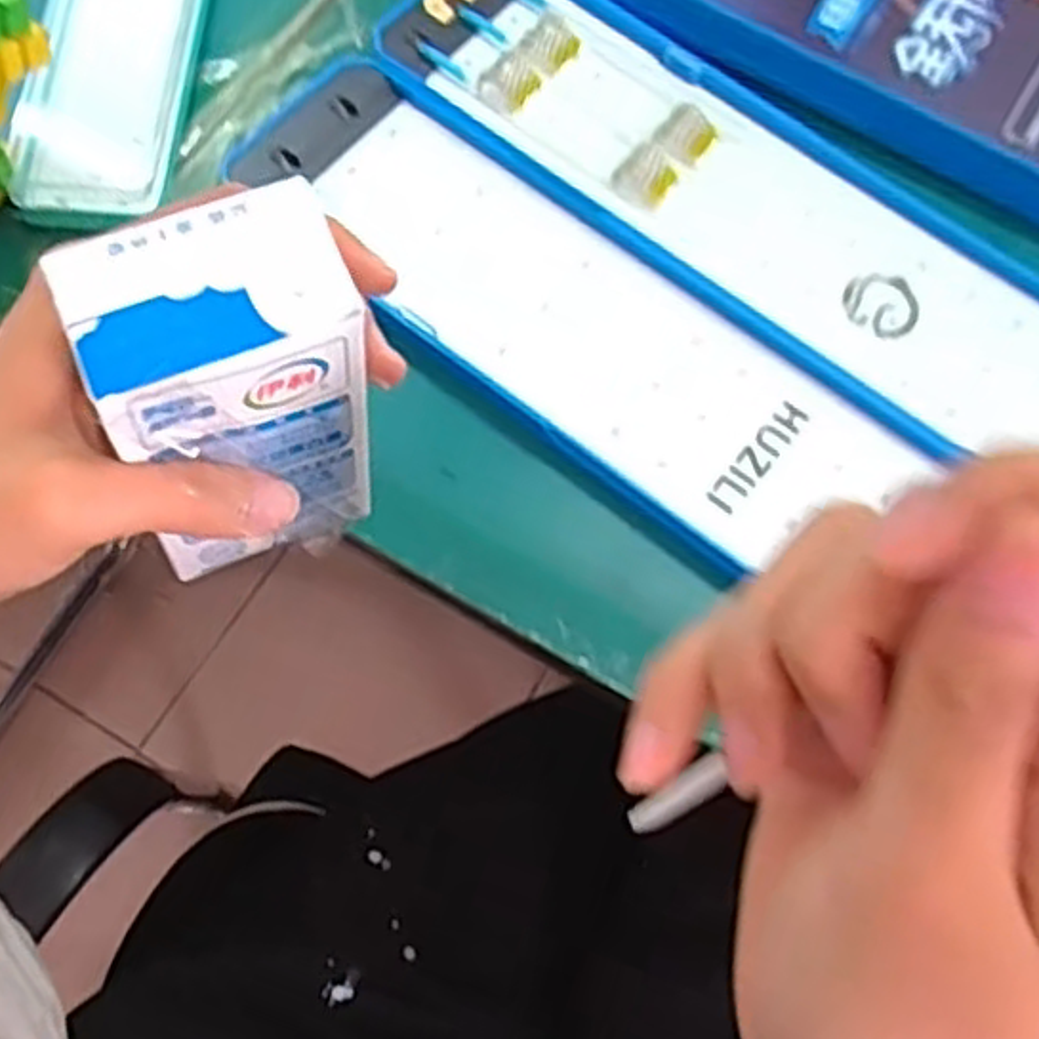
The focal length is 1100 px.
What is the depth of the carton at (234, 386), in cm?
29.3
